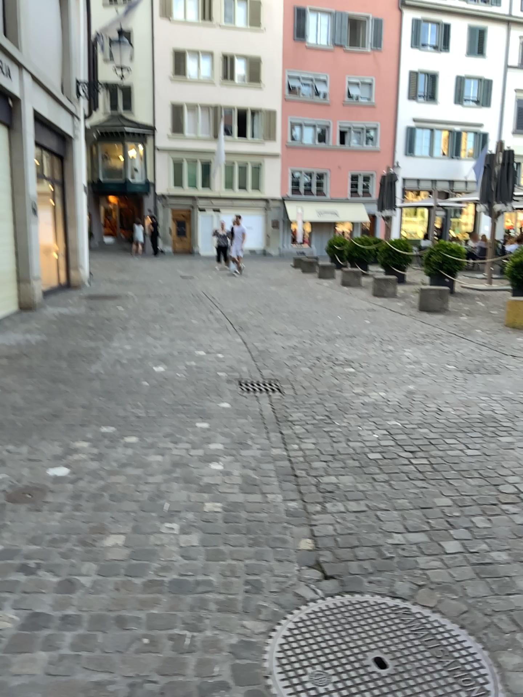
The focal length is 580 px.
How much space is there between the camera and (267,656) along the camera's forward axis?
183cm

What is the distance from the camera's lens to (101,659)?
5.80 feet

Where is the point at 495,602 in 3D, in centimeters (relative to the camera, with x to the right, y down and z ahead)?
(85, 94, 208)

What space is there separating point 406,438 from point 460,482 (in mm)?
702

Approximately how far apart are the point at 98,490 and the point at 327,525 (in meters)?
1.16

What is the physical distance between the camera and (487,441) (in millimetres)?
3693

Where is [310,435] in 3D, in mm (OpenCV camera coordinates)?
(334, 631, 3840)

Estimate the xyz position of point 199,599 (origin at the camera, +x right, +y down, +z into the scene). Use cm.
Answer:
(-22, 94, 209)

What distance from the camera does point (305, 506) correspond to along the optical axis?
2.84 m

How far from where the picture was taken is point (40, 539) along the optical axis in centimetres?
244

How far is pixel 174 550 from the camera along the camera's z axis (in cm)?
240

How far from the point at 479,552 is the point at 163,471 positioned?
1.67 m

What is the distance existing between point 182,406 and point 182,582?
2.27 m

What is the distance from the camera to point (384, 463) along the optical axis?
3365 mm

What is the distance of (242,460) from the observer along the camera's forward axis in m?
3.42

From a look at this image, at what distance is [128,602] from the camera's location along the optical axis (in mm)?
2049

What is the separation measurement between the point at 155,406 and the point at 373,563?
2.41 metres

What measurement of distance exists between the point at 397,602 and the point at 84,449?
2080 mm
